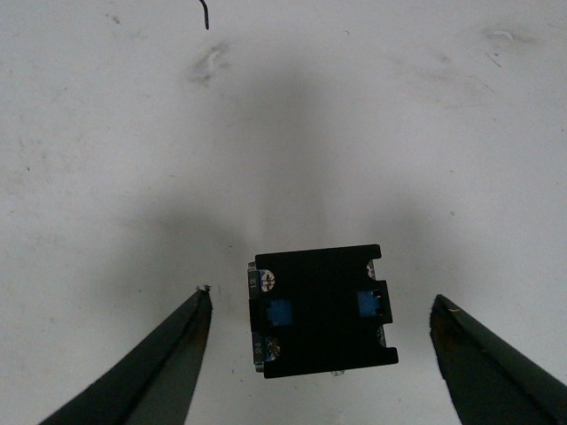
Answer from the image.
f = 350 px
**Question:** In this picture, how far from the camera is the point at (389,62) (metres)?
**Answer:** The camera is 0.196 metres from the point at (389,62).

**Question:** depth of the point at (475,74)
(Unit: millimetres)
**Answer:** Roughly 197 millimetres from the viewpoint.

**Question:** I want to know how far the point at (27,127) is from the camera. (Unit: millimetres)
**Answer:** That's 174 millimetres.

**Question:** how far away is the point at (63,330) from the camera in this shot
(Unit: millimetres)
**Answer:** About 149 millimetres.

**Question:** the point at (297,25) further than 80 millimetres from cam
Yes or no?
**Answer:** yes

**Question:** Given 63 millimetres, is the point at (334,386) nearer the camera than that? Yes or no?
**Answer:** no

